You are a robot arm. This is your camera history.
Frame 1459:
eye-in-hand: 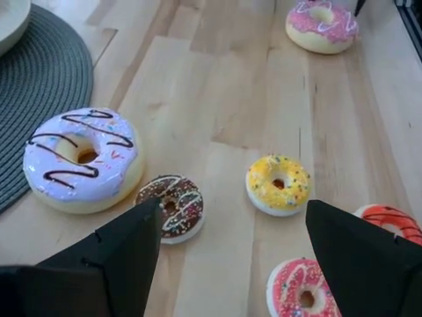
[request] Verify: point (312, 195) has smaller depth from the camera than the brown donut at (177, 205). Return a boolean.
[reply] false
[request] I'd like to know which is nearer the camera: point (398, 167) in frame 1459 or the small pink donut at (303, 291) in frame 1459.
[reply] Going with the small pink donut at (303, 291) in frame 1459.
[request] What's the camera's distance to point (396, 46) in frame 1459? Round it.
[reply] About 36 centimeters from the camera.
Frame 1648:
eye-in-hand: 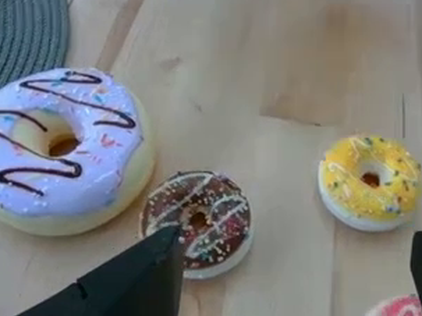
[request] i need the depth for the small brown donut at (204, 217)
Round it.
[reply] 19 centimeters or so.
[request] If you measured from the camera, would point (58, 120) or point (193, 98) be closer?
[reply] That would be point (58, 120).
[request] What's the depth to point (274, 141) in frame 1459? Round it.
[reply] 25 centimeters from the camera.
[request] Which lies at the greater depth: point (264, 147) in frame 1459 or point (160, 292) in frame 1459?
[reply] Point (264, 147) in frame 1459.
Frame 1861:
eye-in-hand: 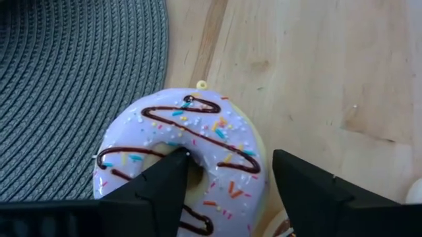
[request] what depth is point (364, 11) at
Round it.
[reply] About 16 centimeters from the camera.
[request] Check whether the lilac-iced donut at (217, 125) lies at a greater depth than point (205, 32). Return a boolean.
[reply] false
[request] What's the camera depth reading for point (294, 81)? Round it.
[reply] Roughly 14 centimeters from the viewpoint.
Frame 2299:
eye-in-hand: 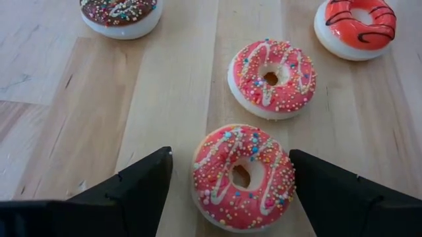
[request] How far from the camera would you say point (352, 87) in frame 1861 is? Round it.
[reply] That's 14 centimeters.
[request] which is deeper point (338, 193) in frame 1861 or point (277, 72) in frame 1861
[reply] The farther one is point (277, 72) in frame 1861.
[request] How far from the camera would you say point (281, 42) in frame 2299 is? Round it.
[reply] 12 centimeters or so.
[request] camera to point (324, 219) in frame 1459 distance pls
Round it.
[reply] Roughly 9 centimeters.
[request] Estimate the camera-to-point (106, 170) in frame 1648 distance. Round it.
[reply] It's 19 centimeters away.
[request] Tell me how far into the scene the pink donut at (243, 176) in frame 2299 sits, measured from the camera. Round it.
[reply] Looks like 11 centimeters.
